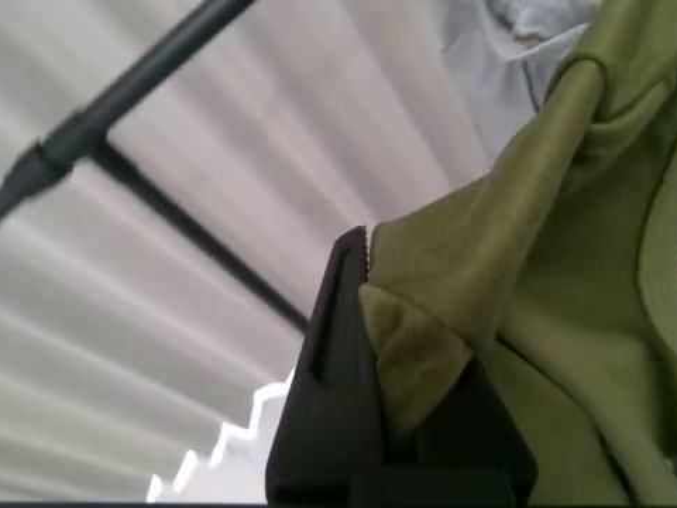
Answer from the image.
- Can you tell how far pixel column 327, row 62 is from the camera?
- It's 1006 millimeters away.
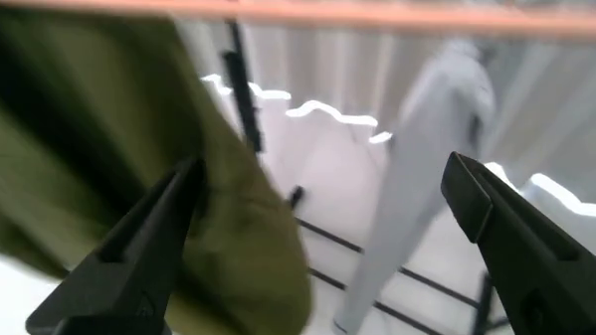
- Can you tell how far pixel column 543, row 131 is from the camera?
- It's 1070 millimeters away.
